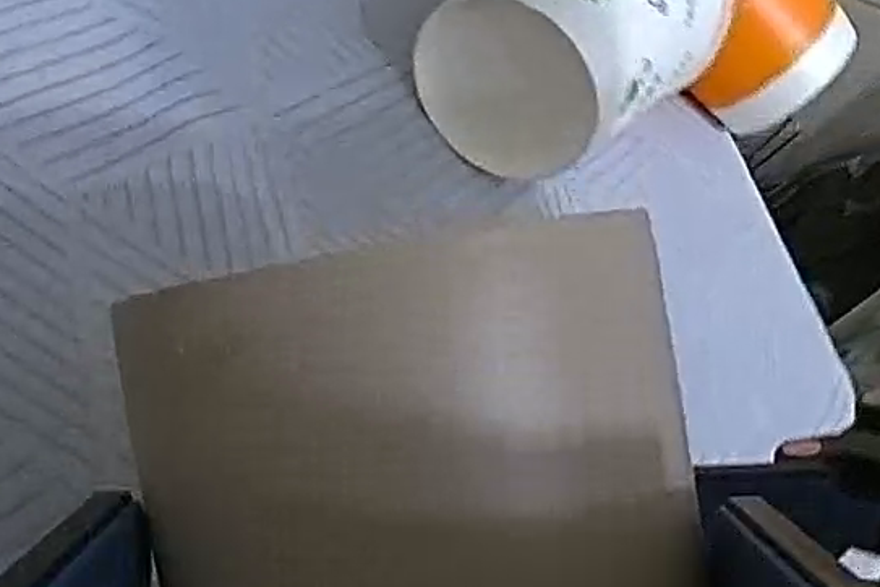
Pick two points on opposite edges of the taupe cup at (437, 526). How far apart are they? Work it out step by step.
True size ≈ 6.3 cm
Opposite edges: (161, 584), (692, 474)
Apparent size = sqrt((692 - 161)^2 + (584 - 474)^2) = 542 px
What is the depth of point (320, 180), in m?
0.270
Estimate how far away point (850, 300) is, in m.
1.177
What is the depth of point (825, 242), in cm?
122.8
